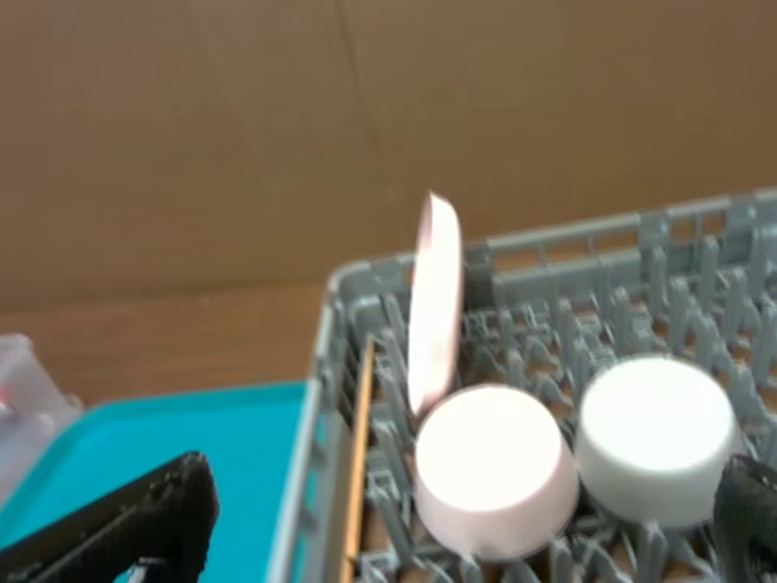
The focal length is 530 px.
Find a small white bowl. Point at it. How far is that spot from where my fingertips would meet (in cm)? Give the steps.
Where the fingertips would meet: pixel (462, 482), depth ≈ 9.5 cm
Small white bowl: pixel (659, 438), depth ≈ 32.7 cm
Ahead = object depth - fingertip depth = 32.7 - 9.5 = 23.2 cm
Right of the fingertips ≈ 12.3 cm
Down from the fingertips ≈ 5.8 cm
Straight-line distance = sqrt(ahead^2 + right^2 + down^2) = sqrt(23.2^2 + 12.3^2 + 5.8^2) = 26.9 cm
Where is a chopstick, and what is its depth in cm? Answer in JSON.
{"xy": [361, 429], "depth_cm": 46.4}
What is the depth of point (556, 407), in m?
0.476
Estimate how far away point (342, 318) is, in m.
0.519
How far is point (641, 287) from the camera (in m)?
0.553
